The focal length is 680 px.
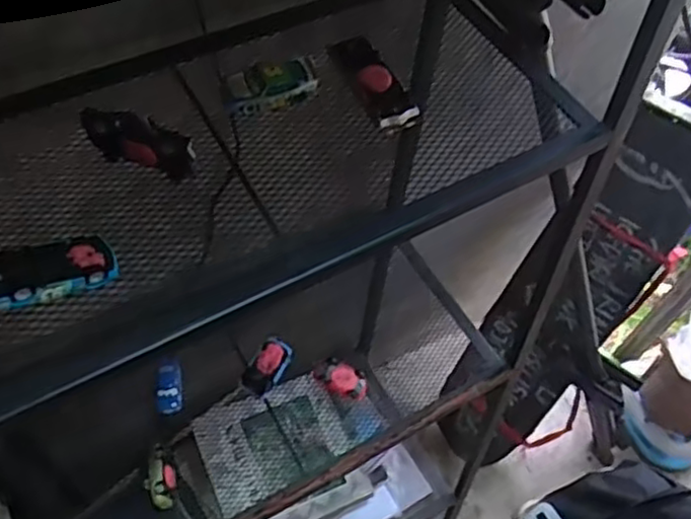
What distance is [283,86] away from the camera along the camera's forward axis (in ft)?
1.701

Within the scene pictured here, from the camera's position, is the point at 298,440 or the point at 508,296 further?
the point at 508,296

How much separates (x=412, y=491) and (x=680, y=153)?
70.4 cm

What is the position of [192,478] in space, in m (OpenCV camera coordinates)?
(-0.240, 0.343, 1.071)

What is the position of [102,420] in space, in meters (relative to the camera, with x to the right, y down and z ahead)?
(-0.350, 0.232, 0.987)

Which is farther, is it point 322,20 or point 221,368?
point 221,368

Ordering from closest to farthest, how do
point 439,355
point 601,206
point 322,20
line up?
point 322,20
point 601,206
point 439,355

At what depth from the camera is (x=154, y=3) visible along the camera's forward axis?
56.7 cm

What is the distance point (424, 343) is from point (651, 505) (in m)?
0.686

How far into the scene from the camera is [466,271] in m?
1.379

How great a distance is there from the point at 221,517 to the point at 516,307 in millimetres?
626

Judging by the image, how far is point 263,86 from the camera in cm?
51.3

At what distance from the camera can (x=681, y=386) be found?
128.8 cm

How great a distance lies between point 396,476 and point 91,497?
19.29 inches

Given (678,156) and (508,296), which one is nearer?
(678,156)

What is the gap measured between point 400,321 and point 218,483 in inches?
20.69

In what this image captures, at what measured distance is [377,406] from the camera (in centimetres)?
121.4

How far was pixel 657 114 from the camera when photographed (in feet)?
3.497

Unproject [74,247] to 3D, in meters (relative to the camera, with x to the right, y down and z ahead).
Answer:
(-0.171, -0.007, 0.432)

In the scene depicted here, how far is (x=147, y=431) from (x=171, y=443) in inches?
2.87

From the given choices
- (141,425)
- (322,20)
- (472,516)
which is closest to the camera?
(322,20)

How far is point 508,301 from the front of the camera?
50.52 inches

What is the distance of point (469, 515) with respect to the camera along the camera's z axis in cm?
130.7
